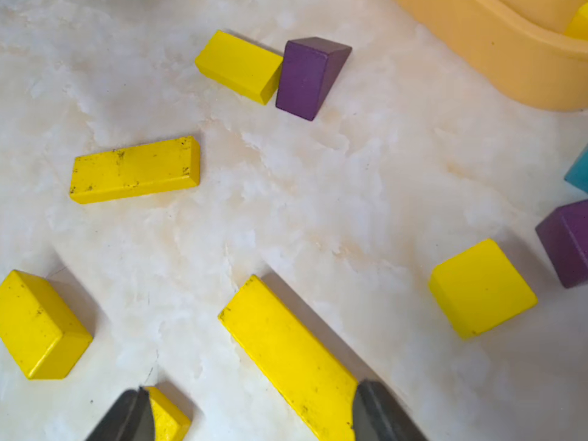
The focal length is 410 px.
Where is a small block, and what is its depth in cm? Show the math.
Pixel: (155, 166)
Opposite edges: (131, 148), (138, 195)
Apparent span = √((138 - 131)² + (195 - 148)²) = 48 px
Actual span ≈ 3.2 cm
Depth = focal length · actual span / apparent span = 410 · 3.2 / 48 = 27.3 cm
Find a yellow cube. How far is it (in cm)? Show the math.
Pixel: (45, 339)
Opposite edges: (1, 284), (69, 370)
Apparent span = √((69 - 1)² + (370 - 284)²) = 110 px
Actual span ≈ 6.3 cm
Depth = focal length · actual span / apparent span = 410 · 6.3 / 110 = 23.5 cm
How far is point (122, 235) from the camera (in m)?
0.271
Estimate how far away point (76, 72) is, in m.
0.344
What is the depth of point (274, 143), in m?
0.266
